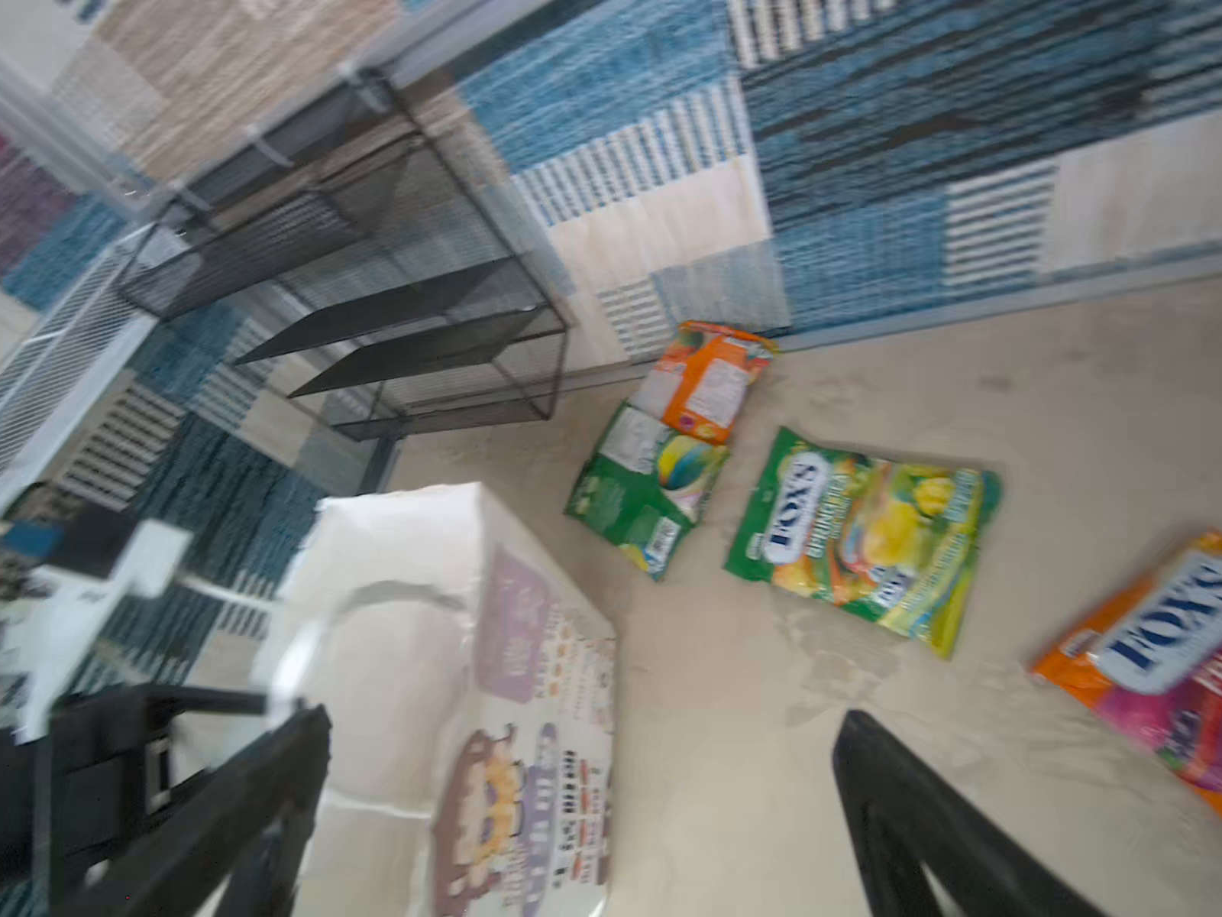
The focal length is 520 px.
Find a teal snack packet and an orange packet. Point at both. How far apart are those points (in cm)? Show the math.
Teal snack packet: pixel (648, 475), depth ≈ 51.7 cm
Orange packet: pixel (693, 390), depth ≈ 54.1 cm
Difference across the image ≈ 9.7 cm
Depth difference = 54.1 - 51.7 = 2.4 cm
Total distance = √(difference across the image² + depth difference²) = √(9.7² + 2.4²) = 10.0 cm
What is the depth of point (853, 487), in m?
0.42
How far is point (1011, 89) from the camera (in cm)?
36.8
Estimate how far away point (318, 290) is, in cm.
69.1
